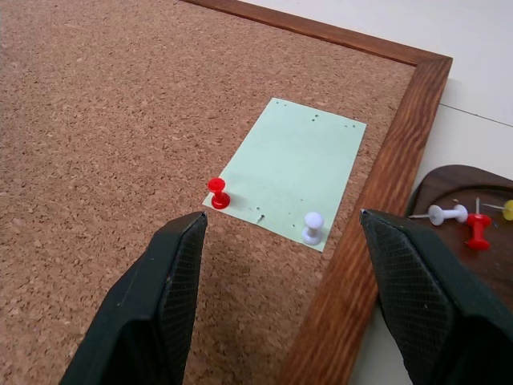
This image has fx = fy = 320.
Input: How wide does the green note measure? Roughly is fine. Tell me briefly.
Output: It measures about 2 in.
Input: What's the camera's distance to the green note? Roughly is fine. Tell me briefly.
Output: Roughly 5 in.
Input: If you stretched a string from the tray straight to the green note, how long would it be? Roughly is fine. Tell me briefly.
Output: Roughly 3 in in a straight line.
